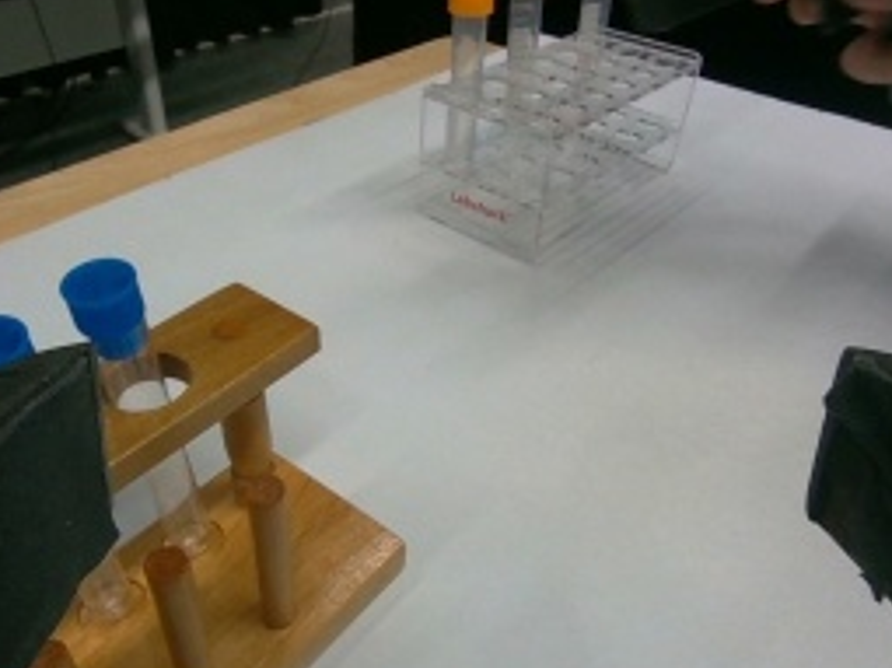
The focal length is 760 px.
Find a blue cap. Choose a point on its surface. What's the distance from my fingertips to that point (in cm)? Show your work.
Where the fingertips would meet: at (453, 401), depth ≈ 11.4 cm
Blue cap: at (103, 288), depth ≈ 16.4 cm
Ahead = object depth - fingertip depth = 16.4 - 11.4 = 5.0 cm
Right of the fingertips ≈ -7.1 cm
Down from the fingertips ≈ -2.1 cm
Distance = sqrt(ahead^2 + right^2 + down^2) = sqrt(5.0^2 + (-7.1)^2 + (-2.1)^2) = 8.9 cm
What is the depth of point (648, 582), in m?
0.25
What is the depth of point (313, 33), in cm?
260.1
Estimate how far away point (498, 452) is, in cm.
29.3
